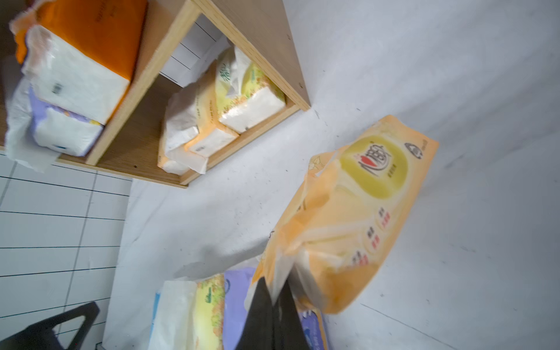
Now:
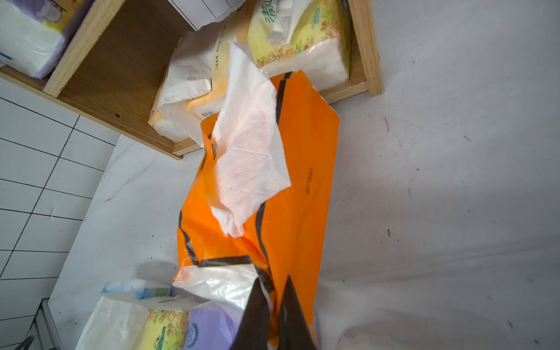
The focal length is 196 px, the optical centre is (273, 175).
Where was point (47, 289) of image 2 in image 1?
[99, 334]
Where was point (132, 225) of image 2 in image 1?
[161, 250]
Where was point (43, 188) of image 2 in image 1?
[78, 247]
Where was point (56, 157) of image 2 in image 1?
[83, 218]
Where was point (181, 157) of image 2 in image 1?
[187, 185]
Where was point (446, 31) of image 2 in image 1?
[335, 54]
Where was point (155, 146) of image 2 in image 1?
[167, 182]
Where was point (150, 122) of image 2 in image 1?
[159, 165]
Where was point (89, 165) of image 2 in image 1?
[111, 218]
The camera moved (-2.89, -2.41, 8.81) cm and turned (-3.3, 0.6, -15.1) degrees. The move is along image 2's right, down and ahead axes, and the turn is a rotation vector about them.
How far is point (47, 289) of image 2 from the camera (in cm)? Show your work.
Match in image 1: (99, 334)
Lens distortion: small, but non-square pixels can throw off triangulation
Depth ≈ 51.5 cm
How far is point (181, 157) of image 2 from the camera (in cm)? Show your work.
Match in image 1: (187, 185)
Lens distortion: small
Without the rotation = (187, 185) rotated by (3.3, -0.6, 15.1) degrees = (186, 151)
Parallax in y = 151 − 157 = -6 px, too small to triangulate
Depth ≈ 34.9 cm
